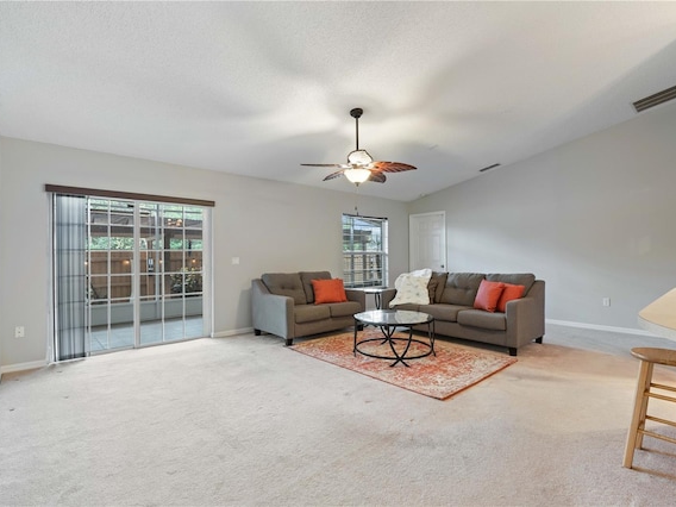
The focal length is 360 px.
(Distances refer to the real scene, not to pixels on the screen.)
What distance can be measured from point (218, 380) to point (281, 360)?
783mm

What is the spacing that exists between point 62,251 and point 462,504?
4366mm

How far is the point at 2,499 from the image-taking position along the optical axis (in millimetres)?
1734

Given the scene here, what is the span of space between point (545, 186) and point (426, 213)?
2.33 m

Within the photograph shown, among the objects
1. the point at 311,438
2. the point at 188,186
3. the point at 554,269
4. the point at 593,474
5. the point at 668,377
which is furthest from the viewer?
the point at 554,269

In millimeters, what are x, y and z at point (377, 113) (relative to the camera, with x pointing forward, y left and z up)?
(3882, -435, 1521)

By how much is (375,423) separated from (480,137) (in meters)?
4.03

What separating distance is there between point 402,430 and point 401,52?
2.82 m

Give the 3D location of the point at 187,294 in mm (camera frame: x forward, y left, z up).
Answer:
(4942, 2065, -564)

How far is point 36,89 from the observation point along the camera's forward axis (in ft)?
9.89

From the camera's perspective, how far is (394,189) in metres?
6.90

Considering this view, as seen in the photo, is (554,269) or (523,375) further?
(554,269)

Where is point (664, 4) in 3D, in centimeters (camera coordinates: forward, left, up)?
(267, -248, 189)

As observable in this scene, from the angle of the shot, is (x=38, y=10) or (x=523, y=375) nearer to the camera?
(x=38, y=10)

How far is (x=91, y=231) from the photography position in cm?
421

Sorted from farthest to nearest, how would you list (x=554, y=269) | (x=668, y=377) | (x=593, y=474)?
(x=554, y=269) > (x=668, y=377) > (x=593, y=474)

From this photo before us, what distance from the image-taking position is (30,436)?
2.33 m

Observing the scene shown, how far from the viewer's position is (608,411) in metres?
2.54

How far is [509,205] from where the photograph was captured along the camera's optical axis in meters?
6.35

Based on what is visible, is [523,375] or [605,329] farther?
[605,329]

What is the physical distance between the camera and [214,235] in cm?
501

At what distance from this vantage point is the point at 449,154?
5.41 m

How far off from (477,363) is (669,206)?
3.69 m
